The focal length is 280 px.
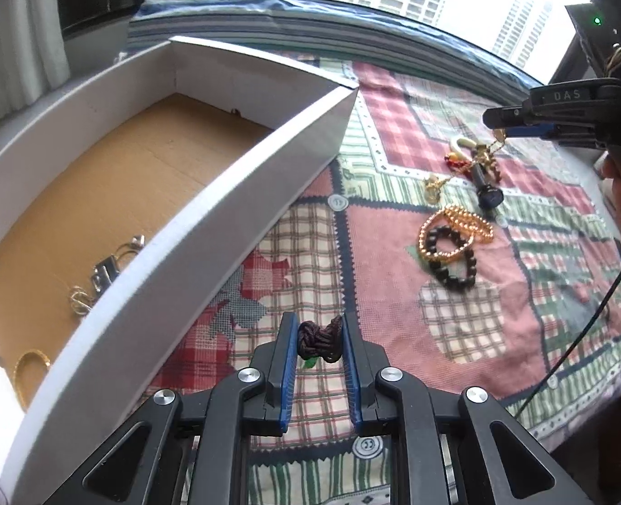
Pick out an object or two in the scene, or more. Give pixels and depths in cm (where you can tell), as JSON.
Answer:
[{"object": "box", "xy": [246, 202], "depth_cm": 19.2}, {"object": "dark brown knotted cord", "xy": [319, 341]}]

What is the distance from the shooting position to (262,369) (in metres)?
0.082

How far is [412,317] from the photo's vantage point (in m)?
0.244

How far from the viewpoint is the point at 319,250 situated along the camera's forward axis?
268mm

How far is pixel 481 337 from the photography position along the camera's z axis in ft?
0.787

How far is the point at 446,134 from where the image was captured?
0.437 metres

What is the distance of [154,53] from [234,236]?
34.1 centimetres

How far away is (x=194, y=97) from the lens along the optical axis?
0.371 m

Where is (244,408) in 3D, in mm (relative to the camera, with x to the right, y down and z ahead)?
(-18, 43, 67)

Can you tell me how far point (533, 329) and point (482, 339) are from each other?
0.091m

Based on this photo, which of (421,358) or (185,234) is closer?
(185,234)

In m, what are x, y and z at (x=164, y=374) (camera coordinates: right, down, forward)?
(-0.115, 0.096, 0.185)

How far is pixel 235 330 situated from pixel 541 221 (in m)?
0.488

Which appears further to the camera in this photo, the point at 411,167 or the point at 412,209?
the point at 411,167

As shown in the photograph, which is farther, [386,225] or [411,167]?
[411,167]

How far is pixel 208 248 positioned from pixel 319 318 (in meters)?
0.110

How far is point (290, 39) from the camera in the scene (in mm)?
485

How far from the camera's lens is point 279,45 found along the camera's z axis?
49.3 cm
